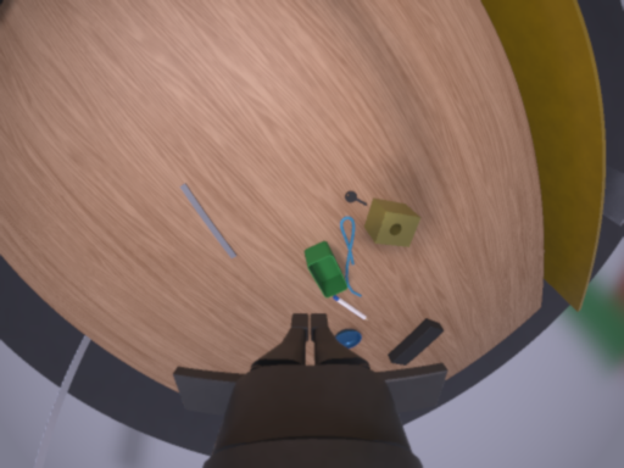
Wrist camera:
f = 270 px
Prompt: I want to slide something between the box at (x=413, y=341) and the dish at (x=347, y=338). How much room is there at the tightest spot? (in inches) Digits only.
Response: 5.7

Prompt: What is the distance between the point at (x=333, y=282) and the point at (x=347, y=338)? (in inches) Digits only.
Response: 7.9

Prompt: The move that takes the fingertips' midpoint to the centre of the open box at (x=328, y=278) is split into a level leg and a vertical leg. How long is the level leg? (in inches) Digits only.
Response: 7.3

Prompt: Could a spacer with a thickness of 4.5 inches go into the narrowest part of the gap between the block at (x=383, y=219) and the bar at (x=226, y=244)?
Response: yes

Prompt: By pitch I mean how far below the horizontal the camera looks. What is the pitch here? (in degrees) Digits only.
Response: 60

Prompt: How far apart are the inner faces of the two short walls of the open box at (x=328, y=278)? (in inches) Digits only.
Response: 3.3

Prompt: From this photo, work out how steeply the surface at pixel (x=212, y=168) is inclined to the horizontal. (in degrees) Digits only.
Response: 0

